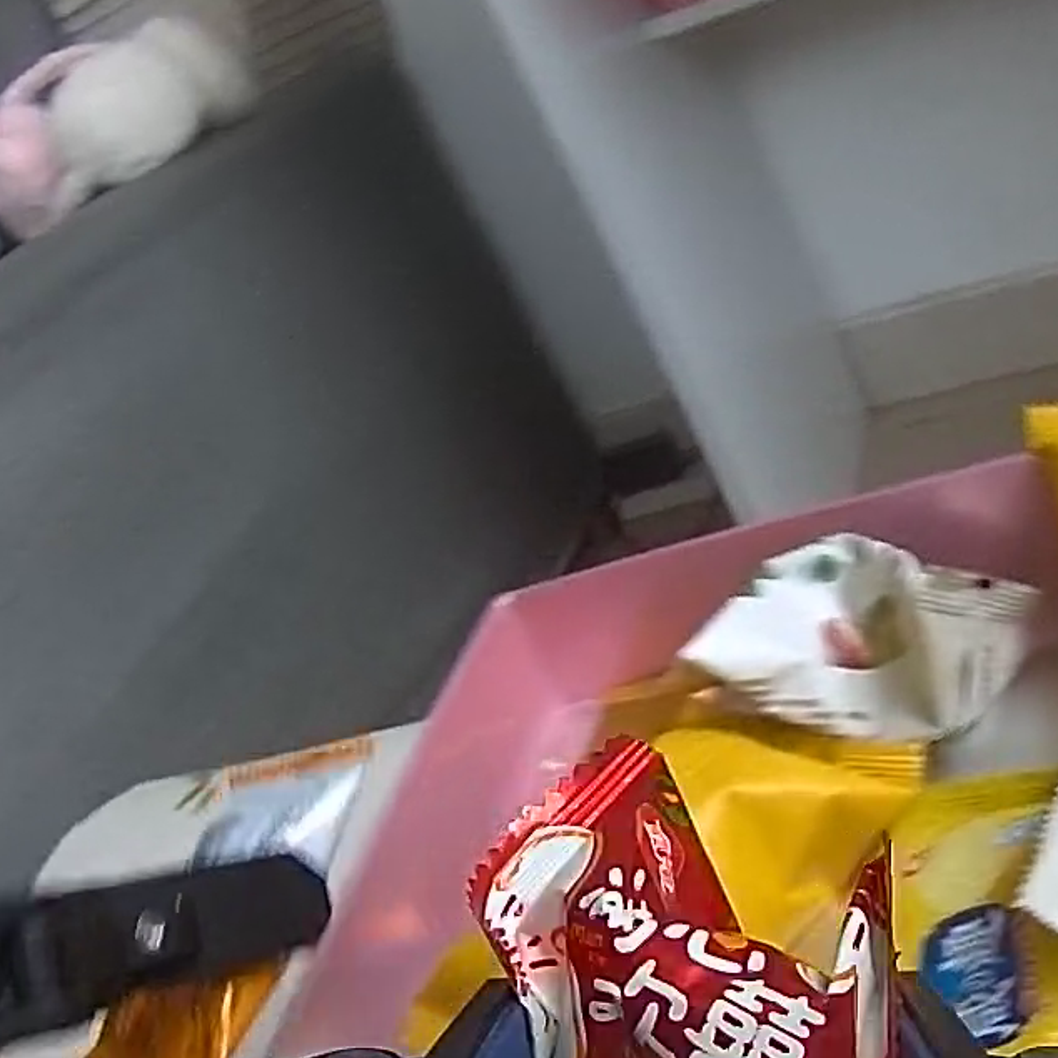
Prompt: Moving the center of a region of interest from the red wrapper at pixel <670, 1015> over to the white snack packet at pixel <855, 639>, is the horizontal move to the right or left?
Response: right

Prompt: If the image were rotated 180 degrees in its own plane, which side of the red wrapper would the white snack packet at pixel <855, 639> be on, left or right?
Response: left

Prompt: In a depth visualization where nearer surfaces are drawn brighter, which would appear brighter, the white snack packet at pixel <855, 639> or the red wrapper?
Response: the red wrapper

